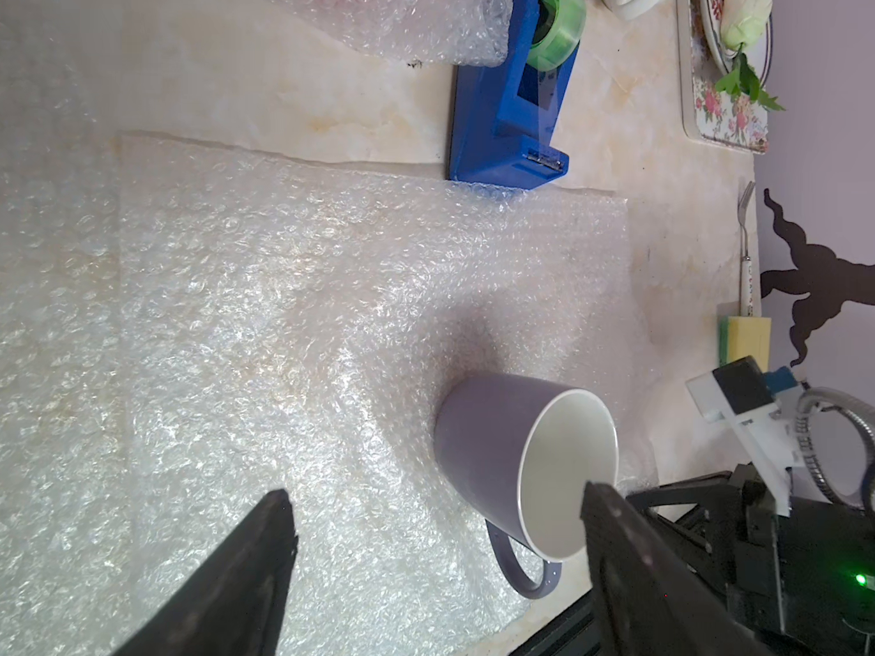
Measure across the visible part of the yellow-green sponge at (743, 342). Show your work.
Physical size ≈ 6.5 cm
Edge pixels: (719, 342), (769, 344)
Size in pixels = √((769 − 719)² + (344 − 342)²) = 50 px
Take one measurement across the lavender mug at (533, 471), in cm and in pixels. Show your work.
Physical size ≈ 9.5 cm
Edge pixels: (473, 507), (613, 424)
Size in pixels = √((613 − 473)² + (507 − 424)²) = 163 px
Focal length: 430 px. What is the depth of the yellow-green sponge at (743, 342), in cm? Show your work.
Depth = focal length × physical size ÷ size in pixels = 430 × 6.5 ÷ 50 = 55.9 cm
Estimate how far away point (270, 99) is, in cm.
23.2
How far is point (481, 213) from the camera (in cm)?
31.5
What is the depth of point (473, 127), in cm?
28.0
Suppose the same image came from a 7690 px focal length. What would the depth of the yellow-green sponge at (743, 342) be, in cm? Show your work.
Depth = focal length × physical size ÷ size in pixels = 7690 × 6.5 ÷ 50 = 999.7 cm
